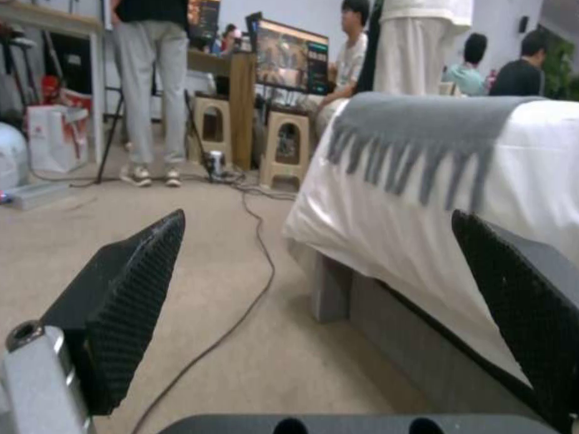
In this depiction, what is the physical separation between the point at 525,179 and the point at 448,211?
0.12 meters

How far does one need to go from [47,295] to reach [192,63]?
2.29 meters

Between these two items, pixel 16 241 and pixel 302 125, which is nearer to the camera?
pixel 16 241

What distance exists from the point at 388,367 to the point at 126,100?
1.79 m

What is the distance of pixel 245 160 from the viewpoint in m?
2.49

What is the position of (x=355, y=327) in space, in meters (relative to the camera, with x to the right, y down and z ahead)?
(0.217, 0.271, 0.998)

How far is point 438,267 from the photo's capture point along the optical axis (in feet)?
1.84

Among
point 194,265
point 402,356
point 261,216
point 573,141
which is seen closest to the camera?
point 573,141

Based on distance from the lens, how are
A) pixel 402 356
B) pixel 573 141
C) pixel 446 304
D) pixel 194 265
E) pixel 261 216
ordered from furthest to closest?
pixel 261 216, pixel 194 265, pixel 402 356, pixel 446 304, pixel 573 141

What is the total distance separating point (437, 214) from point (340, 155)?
0.31 m

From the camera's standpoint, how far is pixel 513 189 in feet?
1.49

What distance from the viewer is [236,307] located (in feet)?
3.28

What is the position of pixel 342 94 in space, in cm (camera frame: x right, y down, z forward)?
(42.7, -73.9, 243.5)

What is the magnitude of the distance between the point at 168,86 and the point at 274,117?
703 millimetres

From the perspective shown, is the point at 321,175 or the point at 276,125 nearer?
the point at 321,175

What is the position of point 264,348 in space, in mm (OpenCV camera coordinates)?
(-69, 275, 854)

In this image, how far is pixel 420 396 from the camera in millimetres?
789

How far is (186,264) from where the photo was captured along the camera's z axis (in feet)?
3.88

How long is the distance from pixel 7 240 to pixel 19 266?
0.22 m

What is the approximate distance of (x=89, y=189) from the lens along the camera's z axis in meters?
1.72

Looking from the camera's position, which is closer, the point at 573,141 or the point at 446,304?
the point at 573,141

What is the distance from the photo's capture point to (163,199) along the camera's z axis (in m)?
1.76

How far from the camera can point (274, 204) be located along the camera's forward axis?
1981 mm
